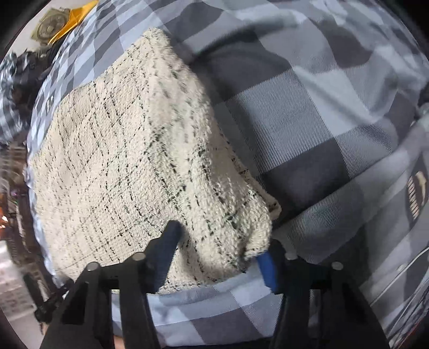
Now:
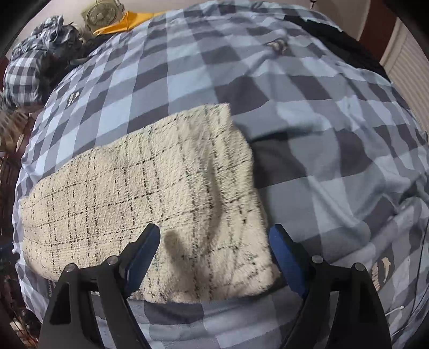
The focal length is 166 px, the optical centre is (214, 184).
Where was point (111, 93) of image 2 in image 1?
[72, 82]
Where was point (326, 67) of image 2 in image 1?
out of view
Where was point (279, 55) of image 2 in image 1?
out of view
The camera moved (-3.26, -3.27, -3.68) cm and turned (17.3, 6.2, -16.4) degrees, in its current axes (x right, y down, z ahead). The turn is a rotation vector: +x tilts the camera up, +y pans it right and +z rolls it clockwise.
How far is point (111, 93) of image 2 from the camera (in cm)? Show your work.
Same point in image 1: (72, 82)
Lens distortion: too large to triangulate
Depth by eye ≈ 27.7 cm
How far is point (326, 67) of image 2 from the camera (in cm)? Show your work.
Same point in image 1: out of view, so can't triangulate
Depth by eye ≈ 23.7 cm
